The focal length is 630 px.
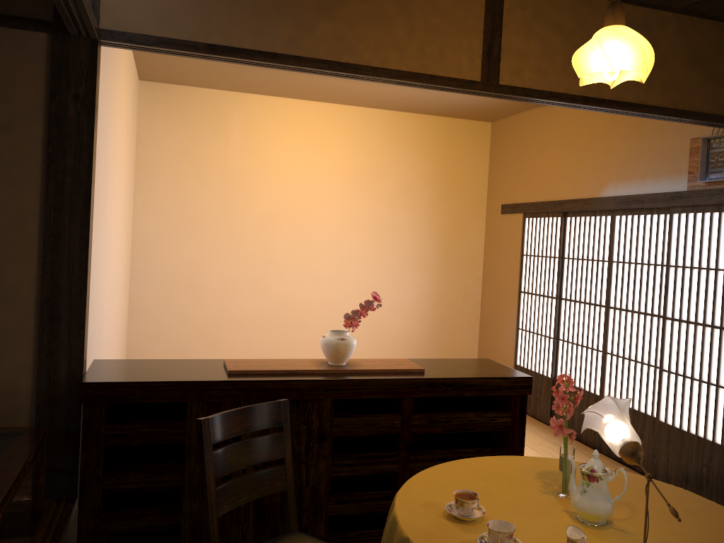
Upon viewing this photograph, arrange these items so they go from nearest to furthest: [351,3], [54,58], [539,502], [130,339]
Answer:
[539,502], [54,58], [351,3], [130,339]

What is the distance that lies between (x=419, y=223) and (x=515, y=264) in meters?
1.14

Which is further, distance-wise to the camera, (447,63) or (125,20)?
(447,63)

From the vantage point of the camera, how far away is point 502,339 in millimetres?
6733

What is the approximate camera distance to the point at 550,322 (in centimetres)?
593

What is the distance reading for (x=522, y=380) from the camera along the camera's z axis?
129 inches

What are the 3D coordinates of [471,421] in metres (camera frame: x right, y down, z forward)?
(0.56, 0.86, 3.21)

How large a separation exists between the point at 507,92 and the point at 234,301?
399 cm

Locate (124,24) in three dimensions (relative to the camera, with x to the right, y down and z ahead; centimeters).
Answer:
(-104, -100, 275)

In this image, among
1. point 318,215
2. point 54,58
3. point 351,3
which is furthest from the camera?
point 318,215

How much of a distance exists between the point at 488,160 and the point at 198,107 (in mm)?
3246

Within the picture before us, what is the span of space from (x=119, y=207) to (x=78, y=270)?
2009 millimetres

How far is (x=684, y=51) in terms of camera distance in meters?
3.62

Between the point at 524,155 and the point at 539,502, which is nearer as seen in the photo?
the point at 539,502

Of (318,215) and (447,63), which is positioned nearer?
(447,63)

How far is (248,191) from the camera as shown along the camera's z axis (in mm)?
6424

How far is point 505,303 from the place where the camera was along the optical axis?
670 centimetres

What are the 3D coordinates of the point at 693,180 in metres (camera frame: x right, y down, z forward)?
(2.30, -0.50, 4.34)

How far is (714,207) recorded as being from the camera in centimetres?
419

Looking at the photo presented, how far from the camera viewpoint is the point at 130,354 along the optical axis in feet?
20.2

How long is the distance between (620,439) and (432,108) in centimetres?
461

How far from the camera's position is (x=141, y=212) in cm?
614

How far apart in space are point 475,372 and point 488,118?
4.33 metres
